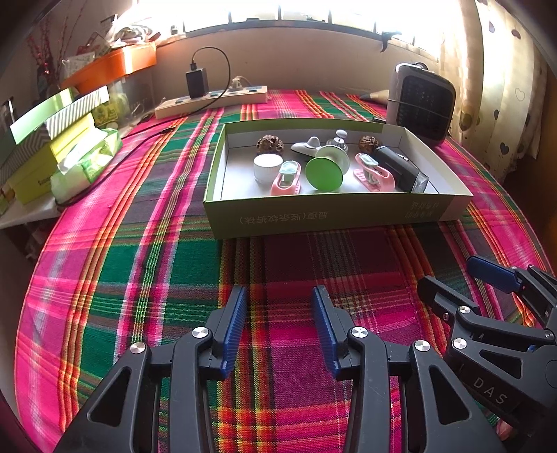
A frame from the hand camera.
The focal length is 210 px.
Along the camera's viewing axis, pixel column 128, row 317 is 114 mm out.
The distance of pixel column 137, row 79 from pixel column 308, row 113 is about 479 mm.
Pixel column 129, row 147 appears at a camera distance of 281 mm.
Of pixel column 436, row 123 and pixel column 308, row 113, the one farther from the camera is pixel column 308, row 113.
Straight-line distance, pixel column 161, row 93 to pixel column 320, row 371: 729 mm.
Measured from the camera, the closer of pixel column 320, row 371 and pixel column 137, row 79 is pixel column 320, row 371.
In the real scene, pixel column 436, row 123 and pixel column 129, row 147 are separated by 515 mm, point to point.
In camera coordinates, pixel column 161, row 93 has a depth of 468 mm.
